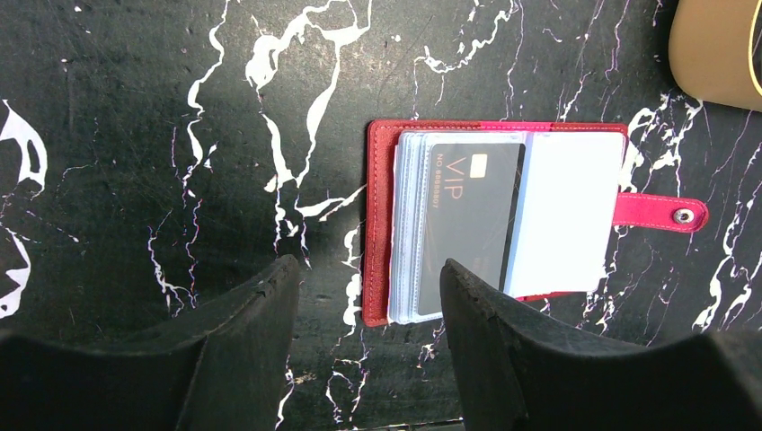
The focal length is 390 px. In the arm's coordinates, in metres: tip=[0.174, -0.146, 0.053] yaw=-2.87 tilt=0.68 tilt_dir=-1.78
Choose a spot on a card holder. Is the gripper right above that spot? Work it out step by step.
Card holder: at (377, 180)
Going straight down, the gripper lands at: (339, 235)
Offset right in the image ≈ 0.018 m
Offset up in the image ≈ 0.026 m
Image right, in the arm's axes = (cos(yaw), sin(yaw)) = (cos(-2.87), sin(-2.87)) = (-0.963, -0.268)
Image up, in the arm's axes = (-sin(yaw), cos(yaw)) = (0.268, -0.963)
Move = offset right * image right + offset up * image up = 0.018 * (-0.963, -0.268) + 0.026 * (0.268, -0.963) = (-0.010, -0.030) m
New position = tip + move = (0.174, -0.146) + (-0.010, -0.030) = (0.164, -0.176) m
Distance to move = sqrt((-0.010)^2 + (-0.030)^2) = 0.032 m
Lined up (within 0.02 m)? 0.032 >= 0.02, so no
